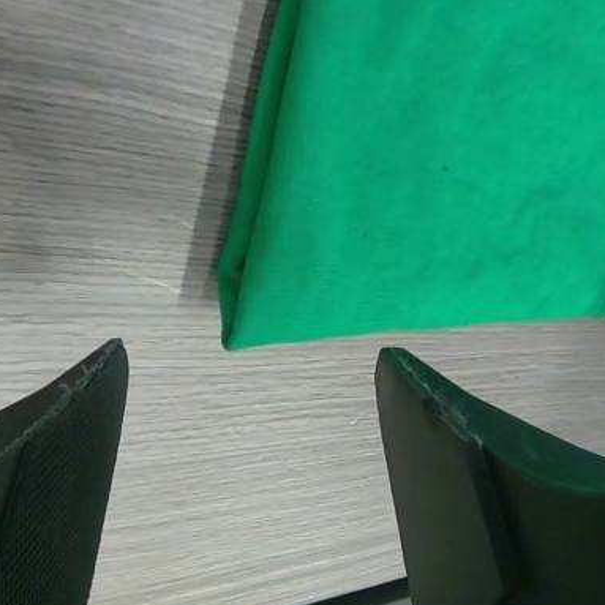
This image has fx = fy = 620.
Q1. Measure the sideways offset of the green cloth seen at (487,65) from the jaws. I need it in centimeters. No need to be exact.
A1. 7 centimeters right

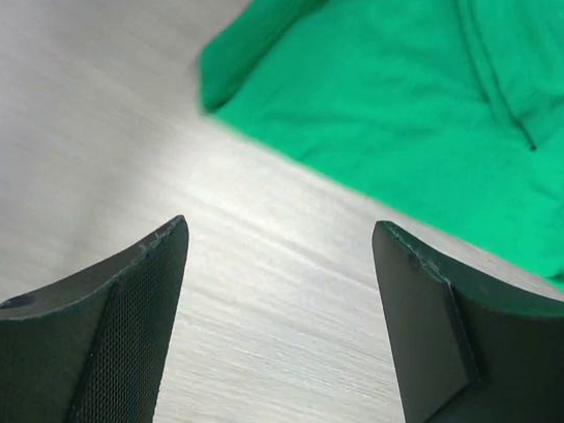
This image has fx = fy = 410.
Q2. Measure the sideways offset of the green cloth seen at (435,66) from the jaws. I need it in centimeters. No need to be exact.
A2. 9 centimeters right

